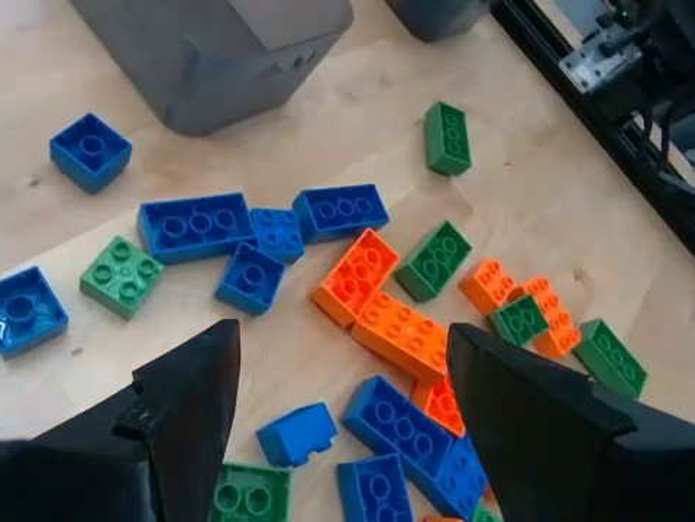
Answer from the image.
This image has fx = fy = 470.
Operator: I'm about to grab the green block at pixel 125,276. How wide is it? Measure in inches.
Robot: 1.3in
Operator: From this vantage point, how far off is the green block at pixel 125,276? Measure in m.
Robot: 0.253m
